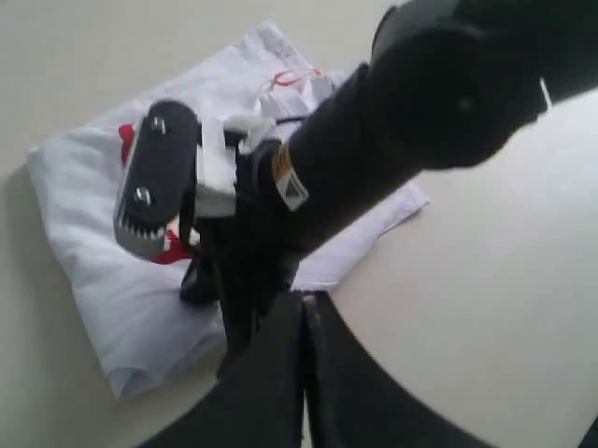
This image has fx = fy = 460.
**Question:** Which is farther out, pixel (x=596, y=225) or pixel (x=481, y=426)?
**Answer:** Pixel (x=596, y=225)

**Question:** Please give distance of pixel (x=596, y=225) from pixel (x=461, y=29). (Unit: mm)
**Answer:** 378 mm

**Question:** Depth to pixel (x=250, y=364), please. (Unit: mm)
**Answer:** 82 mm

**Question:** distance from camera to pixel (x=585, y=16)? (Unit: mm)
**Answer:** 143 mm

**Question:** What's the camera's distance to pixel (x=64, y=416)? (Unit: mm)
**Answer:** 329 mm

